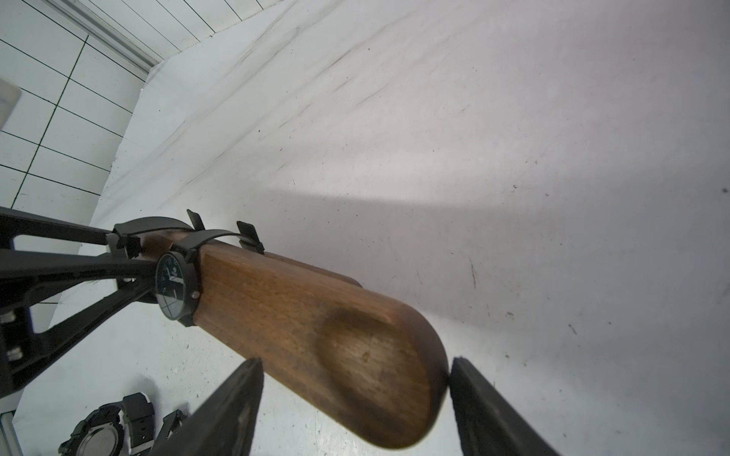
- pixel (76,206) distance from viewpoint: 53 cm
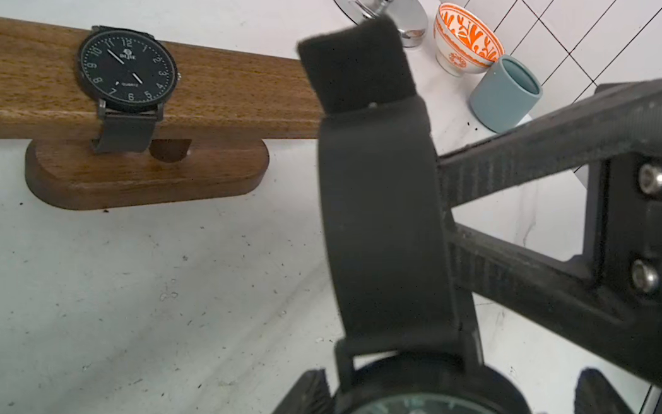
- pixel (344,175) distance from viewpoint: 8 cm
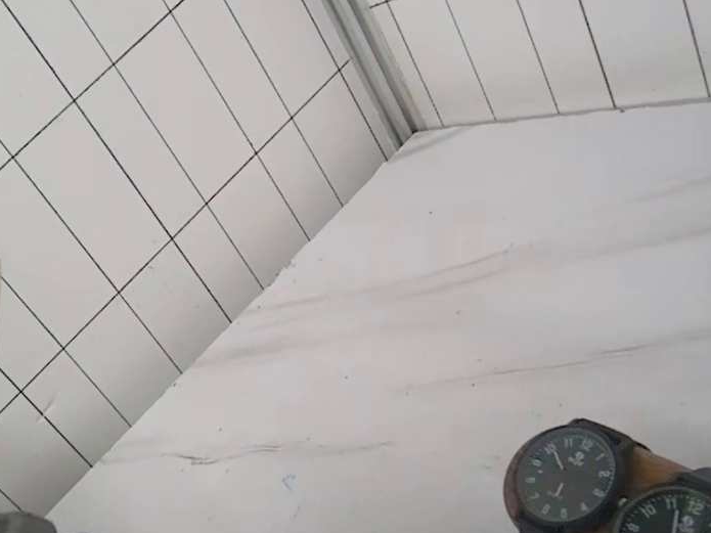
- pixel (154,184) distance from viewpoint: 71 cm
